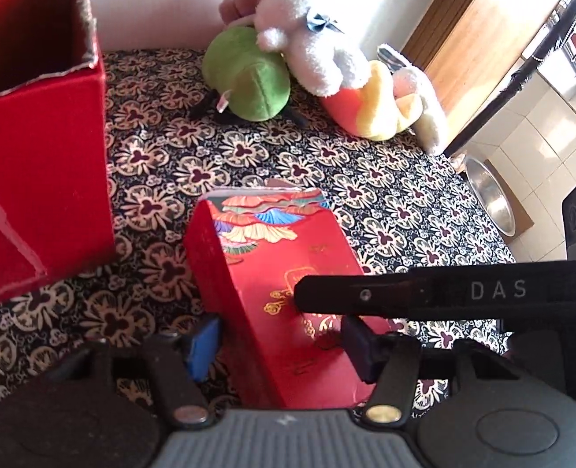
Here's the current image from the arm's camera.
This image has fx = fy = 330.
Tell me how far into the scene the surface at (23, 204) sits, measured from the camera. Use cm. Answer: 10.2
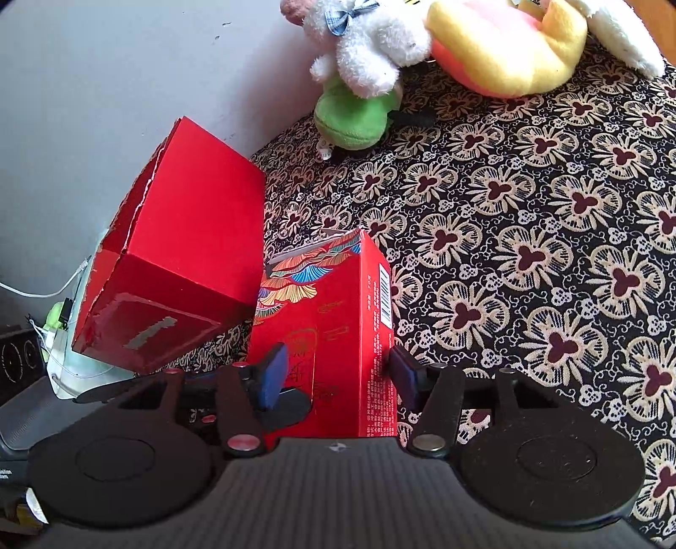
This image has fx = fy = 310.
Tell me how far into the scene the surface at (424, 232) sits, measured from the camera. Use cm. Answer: 19.9
